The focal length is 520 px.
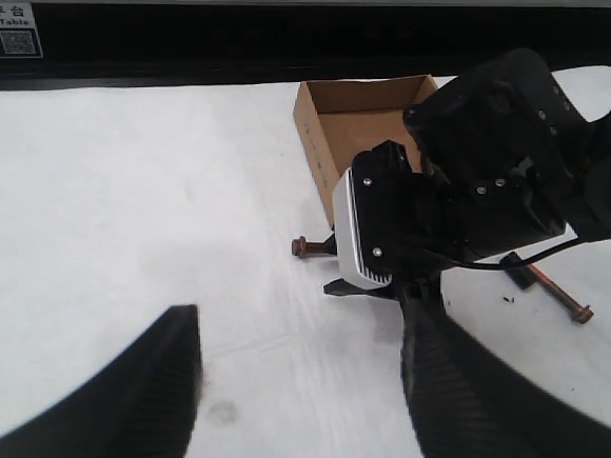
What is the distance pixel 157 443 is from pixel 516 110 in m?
0.247

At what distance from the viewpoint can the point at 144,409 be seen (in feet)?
0.268

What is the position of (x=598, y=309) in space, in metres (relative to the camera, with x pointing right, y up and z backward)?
(0.273, -0.074, -0.499)

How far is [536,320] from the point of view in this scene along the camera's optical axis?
18.89 inches

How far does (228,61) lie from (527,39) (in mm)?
413

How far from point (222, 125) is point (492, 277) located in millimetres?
303

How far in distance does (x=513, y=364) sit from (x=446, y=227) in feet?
0.634

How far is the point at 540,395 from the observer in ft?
0.268

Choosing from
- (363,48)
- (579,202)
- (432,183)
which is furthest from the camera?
(363,48)

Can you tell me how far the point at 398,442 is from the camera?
0.400 metres

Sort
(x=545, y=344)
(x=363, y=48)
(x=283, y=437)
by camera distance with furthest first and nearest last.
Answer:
(x=363, y=48) > (x=545, y=344) > (x=283, y=437)

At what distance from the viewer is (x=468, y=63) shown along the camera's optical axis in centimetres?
68.8

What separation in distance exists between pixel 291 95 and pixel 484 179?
1.062 feet

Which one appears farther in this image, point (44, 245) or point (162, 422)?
point (44, 245)

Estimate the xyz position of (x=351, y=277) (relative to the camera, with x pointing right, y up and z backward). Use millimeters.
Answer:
(27, -28, -306)

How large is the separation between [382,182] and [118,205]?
25.8 cm

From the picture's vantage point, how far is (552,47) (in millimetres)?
735

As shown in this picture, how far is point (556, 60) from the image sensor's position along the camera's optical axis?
720mm

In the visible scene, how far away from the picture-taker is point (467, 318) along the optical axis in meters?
0.467

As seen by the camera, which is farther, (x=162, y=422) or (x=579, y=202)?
(x=579, y=202)

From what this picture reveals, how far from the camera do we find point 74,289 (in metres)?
0.413

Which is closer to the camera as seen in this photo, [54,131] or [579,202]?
[579,202]

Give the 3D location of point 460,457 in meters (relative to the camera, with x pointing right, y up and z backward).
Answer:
(0.025, -0.037, -0.088)
